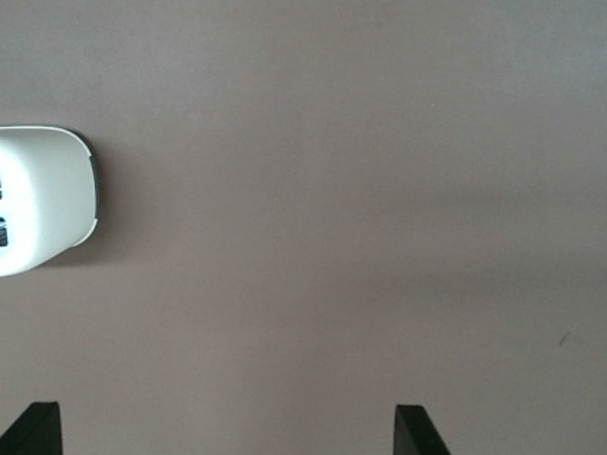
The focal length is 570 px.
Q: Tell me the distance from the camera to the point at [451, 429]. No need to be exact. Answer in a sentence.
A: It's about 69 cm away.
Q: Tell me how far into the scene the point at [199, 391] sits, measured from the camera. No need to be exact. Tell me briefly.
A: Looks like 67 cm.
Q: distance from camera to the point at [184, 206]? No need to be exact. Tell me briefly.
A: Maybe 63 cm.
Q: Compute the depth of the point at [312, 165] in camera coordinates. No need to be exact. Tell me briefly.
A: About 63 cm from the camera.
